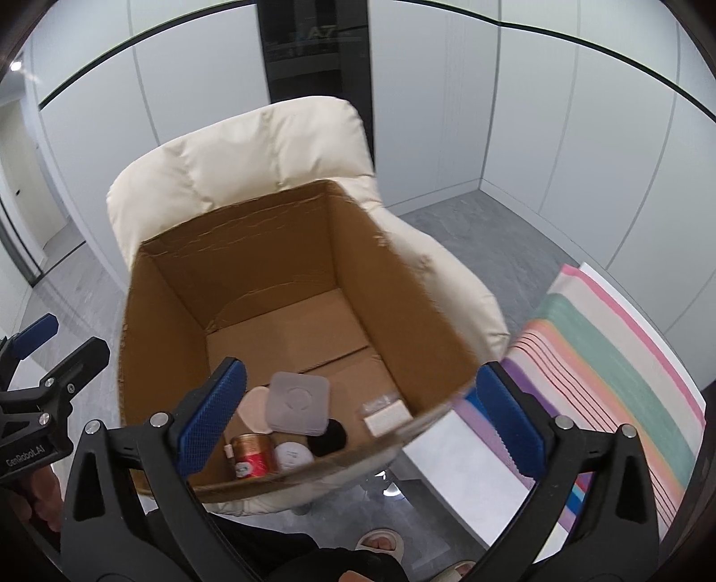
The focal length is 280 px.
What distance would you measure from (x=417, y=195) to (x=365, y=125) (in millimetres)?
490

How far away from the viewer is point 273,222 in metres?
0.354

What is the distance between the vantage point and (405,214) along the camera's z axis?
1.336 meters

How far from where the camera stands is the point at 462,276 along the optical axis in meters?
0.353

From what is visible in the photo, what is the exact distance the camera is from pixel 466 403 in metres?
0.304

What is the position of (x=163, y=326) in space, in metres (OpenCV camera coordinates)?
(-0.242, 0.055, 0.277)

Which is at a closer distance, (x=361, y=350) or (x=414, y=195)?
(x=361, y=350)

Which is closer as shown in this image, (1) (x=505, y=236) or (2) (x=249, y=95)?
(2) (x=249, y=95)

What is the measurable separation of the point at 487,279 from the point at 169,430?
1.139m

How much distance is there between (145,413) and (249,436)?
136mm

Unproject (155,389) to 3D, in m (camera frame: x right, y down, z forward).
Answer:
(-0.205, 0.108, 0.207)

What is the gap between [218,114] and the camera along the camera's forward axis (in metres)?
0.640

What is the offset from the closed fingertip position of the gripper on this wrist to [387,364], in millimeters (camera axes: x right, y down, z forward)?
(39, 80, 246)

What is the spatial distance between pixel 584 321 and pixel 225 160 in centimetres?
69.7

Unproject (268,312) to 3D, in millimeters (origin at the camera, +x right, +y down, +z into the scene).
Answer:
(-156, 52, 456)

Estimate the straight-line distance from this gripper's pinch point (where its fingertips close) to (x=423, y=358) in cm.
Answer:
14.3

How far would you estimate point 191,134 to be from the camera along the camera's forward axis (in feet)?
1.253

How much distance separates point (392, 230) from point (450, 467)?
1.163 feet

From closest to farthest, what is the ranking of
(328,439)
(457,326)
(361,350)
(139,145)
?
(328,439)
(457,326)
(361,350)
(139,145)

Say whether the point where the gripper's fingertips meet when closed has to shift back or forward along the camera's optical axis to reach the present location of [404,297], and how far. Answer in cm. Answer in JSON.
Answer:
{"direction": "forward", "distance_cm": 12.0}

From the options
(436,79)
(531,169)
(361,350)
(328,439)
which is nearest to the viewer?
(328,439)

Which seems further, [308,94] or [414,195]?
[414,195]

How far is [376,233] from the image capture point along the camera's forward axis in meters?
0.261

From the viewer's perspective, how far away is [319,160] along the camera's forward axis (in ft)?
1.507

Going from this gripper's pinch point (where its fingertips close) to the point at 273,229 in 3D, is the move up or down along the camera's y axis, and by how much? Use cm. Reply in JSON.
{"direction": "up", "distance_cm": 10.8}

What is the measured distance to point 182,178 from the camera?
0.390 m

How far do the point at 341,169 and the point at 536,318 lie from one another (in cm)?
42.9
